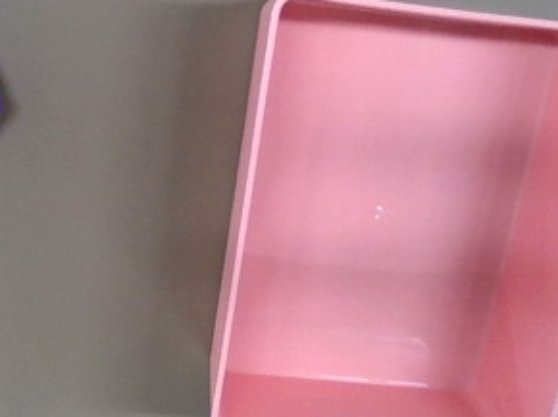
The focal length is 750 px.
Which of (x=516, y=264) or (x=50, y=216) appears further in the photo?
(x=516, y=264)

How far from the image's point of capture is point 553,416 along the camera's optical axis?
0.563m

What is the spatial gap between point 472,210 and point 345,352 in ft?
0.500

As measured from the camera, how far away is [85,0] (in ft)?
1.665

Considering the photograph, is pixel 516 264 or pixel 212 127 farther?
pixel 516 264

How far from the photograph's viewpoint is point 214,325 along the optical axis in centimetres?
60.7

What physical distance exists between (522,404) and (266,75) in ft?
1.070

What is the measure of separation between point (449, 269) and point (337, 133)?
148 mm

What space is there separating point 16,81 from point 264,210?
211 millimetres

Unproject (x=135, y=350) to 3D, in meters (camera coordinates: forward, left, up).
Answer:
(0.603, 0.117, -0.116)

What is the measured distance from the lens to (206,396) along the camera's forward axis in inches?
24.70

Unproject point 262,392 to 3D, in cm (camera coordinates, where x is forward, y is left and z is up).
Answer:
(60.3, 1.5, -14.5)

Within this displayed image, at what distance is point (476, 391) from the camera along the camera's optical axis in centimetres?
65.6

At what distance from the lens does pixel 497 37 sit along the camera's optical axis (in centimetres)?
56.7

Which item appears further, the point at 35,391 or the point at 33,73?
the point at 35,391

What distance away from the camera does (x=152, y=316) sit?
1.953 feet

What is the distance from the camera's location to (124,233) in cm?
56.9

